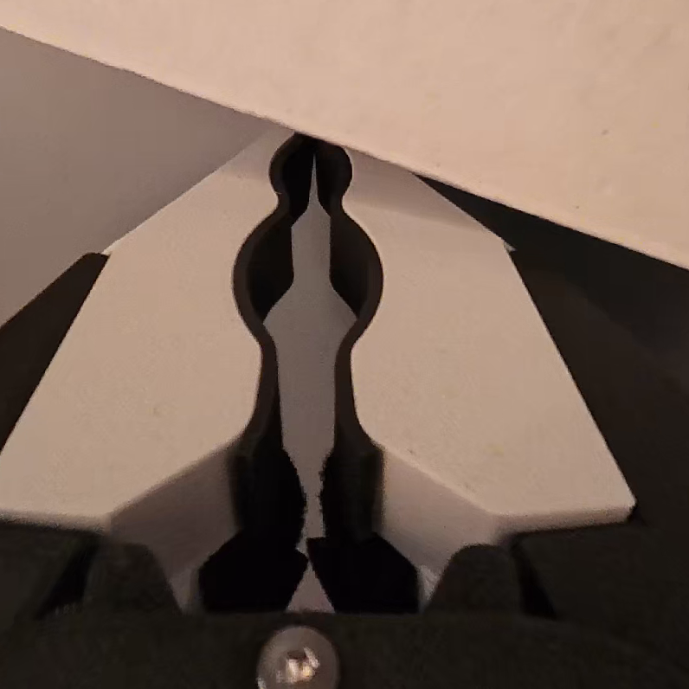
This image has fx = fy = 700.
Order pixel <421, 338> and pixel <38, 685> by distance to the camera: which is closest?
pixel <38, 685>

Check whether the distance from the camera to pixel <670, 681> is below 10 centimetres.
yes

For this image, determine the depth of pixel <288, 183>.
11.5 centimetres

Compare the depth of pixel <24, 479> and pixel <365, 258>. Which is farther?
pixel <365, 258>

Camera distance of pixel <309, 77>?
9.1 centimetres

